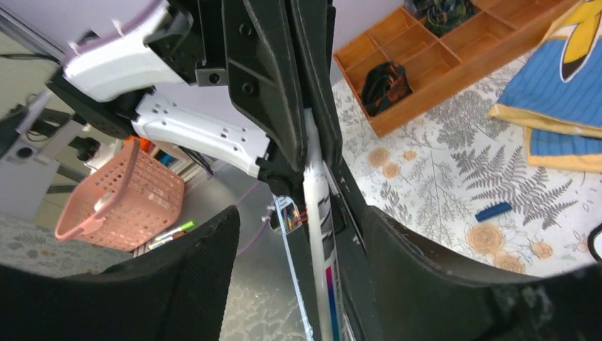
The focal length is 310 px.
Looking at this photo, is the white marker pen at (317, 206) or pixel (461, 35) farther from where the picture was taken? pixel (461, 35)
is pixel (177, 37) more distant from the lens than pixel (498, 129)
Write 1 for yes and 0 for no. 0
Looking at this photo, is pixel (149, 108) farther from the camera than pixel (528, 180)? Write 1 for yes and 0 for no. 1
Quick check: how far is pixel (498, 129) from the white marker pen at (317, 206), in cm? 43.4 cm
